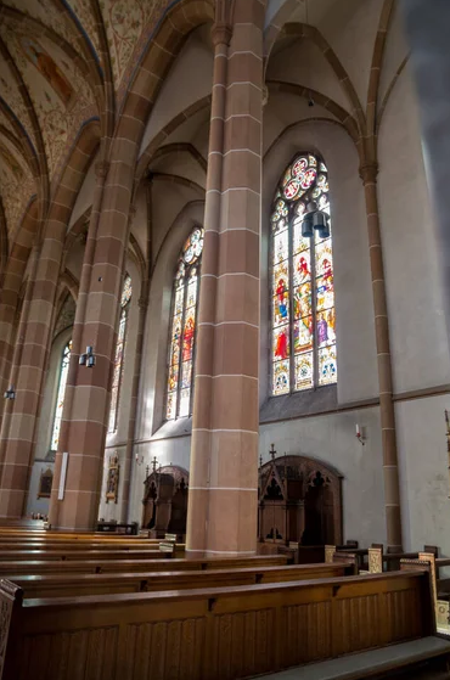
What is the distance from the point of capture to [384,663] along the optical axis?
323cm

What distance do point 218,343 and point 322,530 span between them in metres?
5.74

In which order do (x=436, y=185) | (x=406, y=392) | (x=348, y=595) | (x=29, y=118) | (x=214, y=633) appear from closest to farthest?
(x=436, y=185) → (x=214, y=633) → (x=348, y=595) → (x=406, y=392) → (x=29, y=118)

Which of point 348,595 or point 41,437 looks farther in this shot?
point 41,437

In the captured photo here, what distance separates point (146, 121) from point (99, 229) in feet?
9.86

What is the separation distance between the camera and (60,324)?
24014 mm

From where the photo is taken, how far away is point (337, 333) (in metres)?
11.0

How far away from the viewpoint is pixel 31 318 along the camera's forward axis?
1355cm

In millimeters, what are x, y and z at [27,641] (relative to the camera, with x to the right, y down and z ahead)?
(-909, 1387, 2342)

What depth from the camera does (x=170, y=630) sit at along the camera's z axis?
278 centimetres

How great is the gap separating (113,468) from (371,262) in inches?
454

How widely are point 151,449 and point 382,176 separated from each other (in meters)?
10.5

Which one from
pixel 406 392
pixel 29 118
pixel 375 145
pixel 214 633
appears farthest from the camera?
pixel 29 118

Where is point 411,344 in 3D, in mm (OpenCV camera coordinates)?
(3501, 90, 9417)

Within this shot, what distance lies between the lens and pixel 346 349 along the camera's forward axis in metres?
10.7

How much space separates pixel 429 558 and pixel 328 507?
4.68 meters

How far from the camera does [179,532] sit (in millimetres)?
14181

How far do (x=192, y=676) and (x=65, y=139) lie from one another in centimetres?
1449

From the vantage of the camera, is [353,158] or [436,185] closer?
[436,185]

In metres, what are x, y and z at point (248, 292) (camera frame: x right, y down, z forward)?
(0.32, -0.63, 6.71)

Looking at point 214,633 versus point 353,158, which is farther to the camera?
point 353,158

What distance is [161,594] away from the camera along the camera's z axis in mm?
2822

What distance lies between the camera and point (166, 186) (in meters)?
17.1
